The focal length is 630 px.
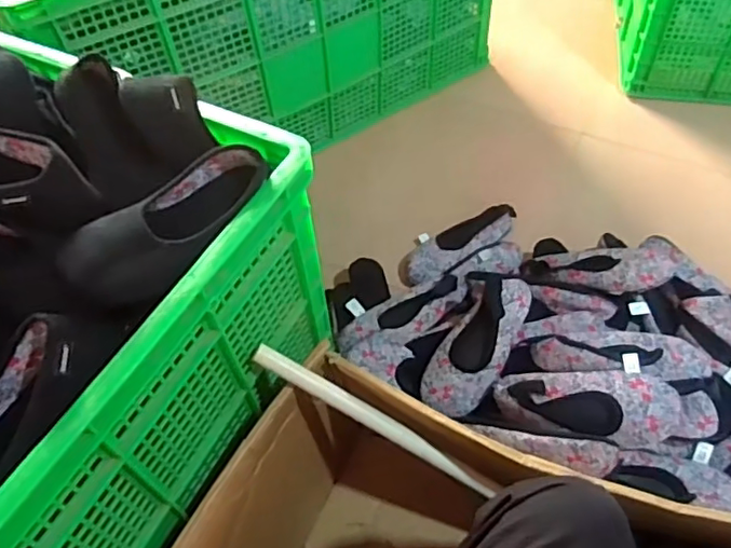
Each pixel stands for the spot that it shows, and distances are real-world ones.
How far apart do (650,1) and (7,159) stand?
4.413ft

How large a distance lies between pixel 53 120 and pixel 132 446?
1.301 feet

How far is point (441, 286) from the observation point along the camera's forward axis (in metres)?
1.10

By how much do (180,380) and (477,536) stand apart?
33.9 centimetres

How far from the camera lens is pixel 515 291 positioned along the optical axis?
99.9 centimetres

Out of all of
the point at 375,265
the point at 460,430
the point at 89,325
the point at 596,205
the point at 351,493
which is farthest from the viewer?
the point at 596,205

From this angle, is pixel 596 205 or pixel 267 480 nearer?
pixel 267 480

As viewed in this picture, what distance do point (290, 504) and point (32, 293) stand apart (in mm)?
492

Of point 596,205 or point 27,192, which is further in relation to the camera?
point 596,205

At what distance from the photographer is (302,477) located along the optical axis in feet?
3.16

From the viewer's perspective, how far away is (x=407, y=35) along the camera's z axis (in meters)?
1.42

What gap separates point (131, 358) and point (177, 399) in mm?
126

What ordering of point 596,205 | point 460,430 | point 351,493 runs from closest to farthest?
point 460,430 < point 351,493 < point 596,205

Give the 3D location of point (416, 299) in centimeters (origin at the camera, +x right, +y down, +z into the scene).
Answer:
(9.1, 4.5, 109.9)

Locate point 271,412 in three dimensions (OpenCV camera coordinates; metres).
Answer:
(-0.117, 0.176, 0.804)

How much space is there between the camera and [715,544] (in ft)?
2.75

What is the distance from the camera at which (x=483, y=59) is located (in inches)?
62.95

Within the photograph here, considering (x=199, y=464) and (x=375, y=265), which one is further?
(x=375, y=265)

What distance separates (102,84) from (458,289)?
0.63 meters

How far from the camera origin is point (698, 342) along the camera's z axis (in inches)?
37.95

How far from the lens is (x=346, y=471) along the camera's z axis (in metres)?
1.00

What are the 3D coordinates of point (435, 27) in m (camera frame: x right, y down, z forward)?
(0.164, -0.564, 1.448)

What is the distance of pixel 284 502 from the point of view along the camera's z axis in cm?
93.1
